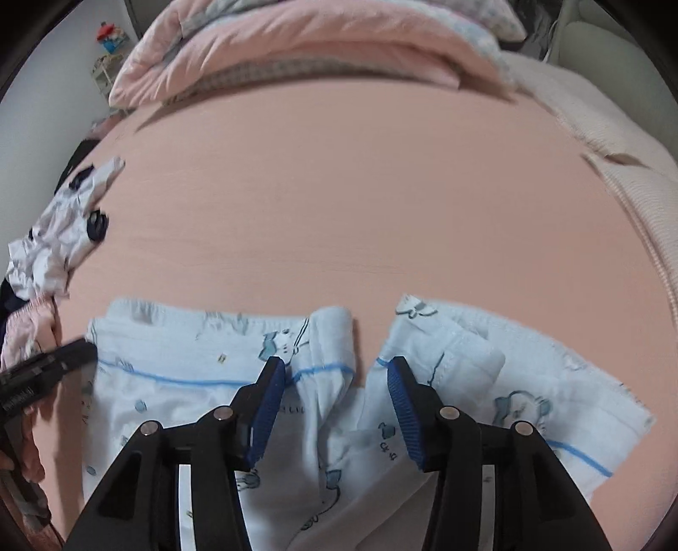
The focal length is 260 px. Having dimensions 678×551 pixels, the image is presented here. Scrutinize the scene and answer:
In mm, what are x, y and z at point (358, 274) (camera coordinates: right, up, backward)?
(13, 12, -167)

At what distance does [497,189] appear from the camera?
191 millimetres

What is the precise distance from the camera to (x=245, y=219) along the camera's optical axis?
0.671 feet

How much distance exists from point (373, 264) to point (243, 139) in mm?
253

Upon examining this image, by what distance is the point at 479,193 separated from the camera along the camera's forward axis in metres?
0.190

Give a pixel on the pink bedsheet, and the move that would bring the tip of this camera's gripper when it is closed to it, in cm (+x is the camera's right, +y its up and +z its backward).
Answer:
(339, 204), offset (0.0, 10.6, -6.9)

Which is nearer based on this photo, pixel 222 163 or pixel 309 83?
pixel 222 163

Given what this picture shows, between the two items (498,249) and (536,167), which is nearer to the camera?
(498,249)

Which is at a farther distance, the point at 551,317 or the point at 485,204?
the point at 485,204

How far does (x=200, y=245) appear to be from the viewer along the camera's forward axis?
0.654 feet

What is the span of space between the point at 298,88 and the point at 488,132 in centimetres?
32.1

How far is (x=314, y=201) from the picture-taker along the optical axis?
20.4 centimetres

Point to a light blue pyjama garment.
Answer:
(178, 352)

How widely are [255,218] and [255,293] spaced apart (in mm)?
71

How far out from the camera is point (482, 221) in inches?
6.93

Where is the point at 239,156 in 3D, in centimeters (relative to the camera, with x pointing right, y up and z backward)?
(-11.5, 15.6, -25.8)

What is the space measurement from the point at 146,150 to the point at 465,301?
573mm

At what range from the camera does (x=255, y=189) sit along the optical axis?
222mm

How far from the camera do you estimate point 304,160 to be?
23.4cm
